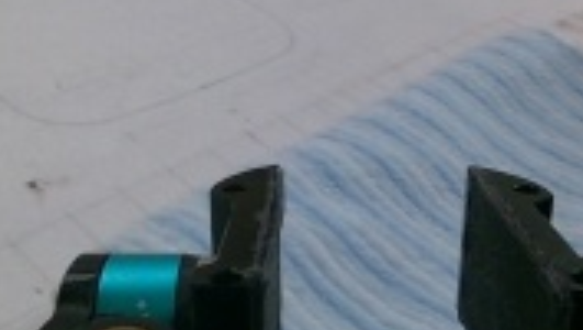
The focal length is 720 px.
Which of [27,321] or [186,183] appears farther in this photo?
[186,183]

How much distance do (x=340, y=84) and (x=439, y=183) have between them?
0.077 m

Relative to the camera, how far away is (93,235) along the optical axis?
0.212 m

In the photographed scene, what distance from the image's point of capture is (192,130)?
10.41 inches

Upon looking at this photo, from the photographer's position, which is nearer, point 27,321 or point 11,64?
point 27,321

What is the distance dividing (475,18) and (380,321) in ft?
0.849

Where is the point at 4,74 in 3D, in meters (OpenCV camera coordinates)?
(-0.106, -0.033, 0.269)

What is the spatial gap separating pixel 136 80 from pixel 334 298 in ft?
0.423

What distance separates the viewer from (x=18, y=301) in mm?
187

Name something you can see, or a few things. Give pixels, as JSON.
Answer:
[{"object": "towel", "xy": [462, 209]}]

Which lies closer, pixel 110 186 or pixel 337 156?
pixel 110 186

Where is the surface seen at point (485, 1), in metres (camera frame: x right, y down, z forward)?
(0.118, -0.099, 0.437)

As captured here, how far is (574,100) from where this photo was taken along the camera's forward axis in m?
0.331

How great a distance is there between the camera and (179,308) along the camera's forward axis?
0.258ft

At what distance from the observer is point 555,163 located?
289 mm

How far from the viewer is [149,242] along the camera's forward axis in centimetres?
21.3

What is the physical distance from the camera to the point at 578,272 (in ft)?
0.243

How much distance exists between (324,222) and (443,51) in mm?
171
